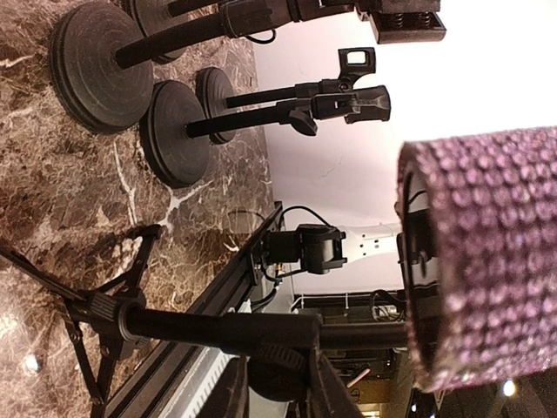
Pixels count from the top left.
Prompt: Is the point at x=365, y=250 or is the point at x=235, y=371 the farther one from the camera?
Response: the point at x=365, y=250

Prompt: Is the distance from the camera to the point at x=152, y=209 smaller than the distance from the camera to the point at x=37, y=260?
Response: no

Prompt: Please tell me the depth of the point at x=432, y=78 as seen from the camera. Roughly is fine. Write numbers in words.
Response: sixty-two centimetres

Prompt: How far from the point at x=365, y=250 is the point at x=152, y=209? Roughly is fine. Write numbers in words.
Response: thirty-nine centimetres

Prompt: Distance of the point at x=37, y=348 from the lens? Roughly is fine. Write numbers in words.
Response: twelve centimetres

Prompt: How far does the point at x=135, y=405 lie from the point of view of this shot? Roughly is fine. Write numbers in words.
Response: nineteen centimetres

